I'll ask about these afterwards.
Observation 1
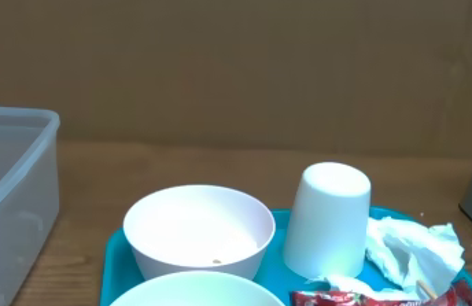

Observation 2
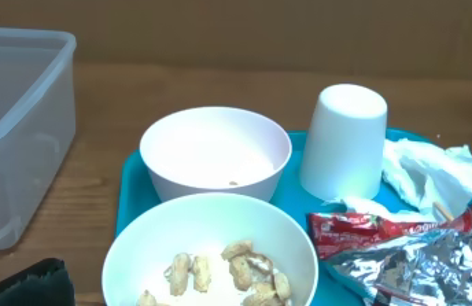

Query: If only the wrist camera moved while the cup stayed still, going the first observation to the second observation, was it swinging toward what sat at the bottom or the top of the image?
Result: the bottom
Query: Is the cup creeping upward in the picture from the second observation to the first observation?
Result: no
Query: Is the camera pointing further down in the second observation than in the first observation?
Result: yes
